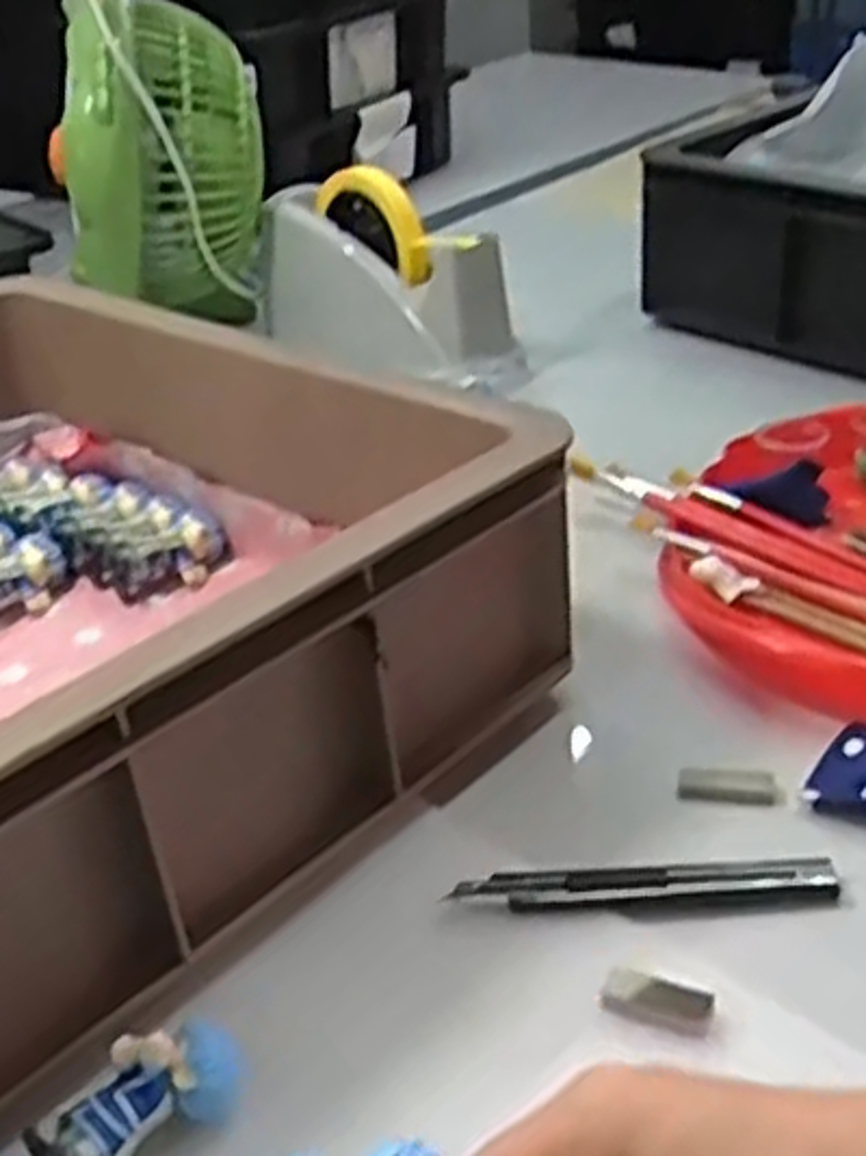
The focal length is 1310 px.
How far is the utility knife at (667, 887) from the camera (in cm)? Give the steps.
Edge pixels: (449, 892), (840, 879)
Actual size across the line of sight ≈ 13.9 cm
Size in pixels = √((840 − 449)² + (892 − 879)²) = 391 px
Distance from the camera = focal length × actual size ÷ size in pixels = 1310 × 13.9 ÷ 391 = 46.6 cm
